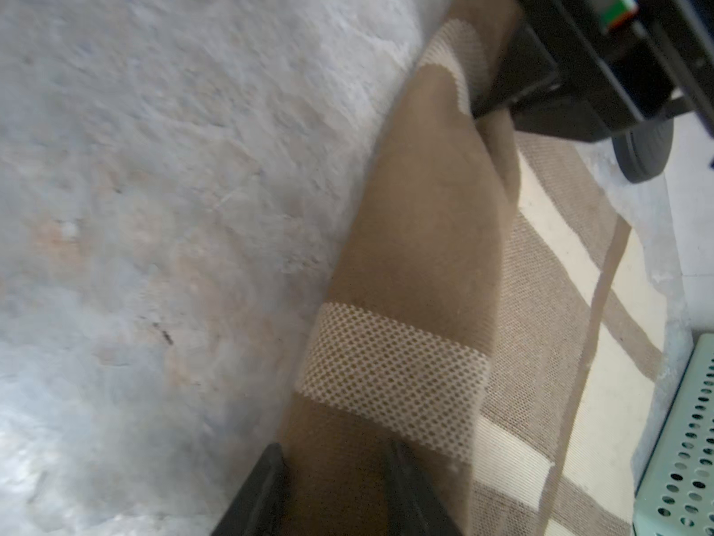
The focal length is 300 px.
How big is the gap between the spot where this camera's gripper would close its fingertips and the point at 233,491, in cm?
5.3

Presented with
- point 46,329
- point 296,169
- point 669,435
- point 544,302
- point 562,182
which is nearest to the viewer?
point 46,329

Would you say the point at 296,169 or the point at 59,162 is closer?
the point at 59,162

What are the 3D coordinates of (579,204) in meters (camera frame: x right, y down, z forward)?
(0.172, -0.045, 0.247)

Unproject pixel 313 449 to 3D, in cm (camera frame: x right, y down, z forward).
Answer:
(-1.4, 5.3, 9.2)

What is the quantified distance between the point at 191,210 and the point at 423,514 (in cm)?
11.1

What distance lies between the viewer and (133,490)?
9.3cm

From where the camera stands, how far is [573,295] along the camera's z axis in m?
0.23

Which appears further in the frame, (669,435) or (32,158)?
(669,435)

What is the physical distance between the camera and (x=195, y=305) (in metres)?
0.11

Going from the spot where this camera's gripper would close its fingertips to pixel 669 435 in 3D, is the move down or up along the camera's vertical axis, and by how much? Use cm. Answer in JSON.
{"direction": "down", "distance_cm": 12.3}

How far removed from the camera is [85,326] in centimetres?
8.9

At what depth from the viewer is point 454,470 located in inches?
3.76

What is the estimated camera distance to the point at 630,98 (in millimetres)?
111

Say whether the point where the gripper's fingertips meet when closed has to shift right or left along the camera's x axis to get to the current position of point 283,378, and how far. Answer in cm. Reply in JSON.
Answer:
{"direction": "left", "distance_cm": 2.6}

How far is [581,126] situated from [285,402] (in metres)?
0.17

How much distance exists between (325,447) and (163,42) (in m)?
0.14

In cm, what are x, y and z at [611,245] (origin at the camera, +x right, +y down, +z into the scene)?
(22.2, -1.8, 27.9)

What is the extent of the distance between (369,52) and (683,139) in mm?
413

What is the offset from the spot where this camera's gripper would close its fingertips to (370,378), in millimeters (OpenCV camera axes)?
(10, -19, 7)

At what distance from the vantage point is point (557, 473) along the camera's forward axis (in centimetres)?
21.1

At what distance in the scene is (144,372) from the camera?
0.317 ft

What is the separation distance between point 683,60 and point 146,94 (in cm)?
16.1

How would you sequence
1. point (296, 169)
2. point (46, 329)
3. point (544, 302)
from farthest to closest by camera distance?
point (544, 302) → point (296, 169) → point (46, 329)

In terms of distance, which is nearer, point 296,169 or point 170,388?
point 170,388

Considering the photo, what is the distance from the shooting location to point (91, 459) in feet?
0.29
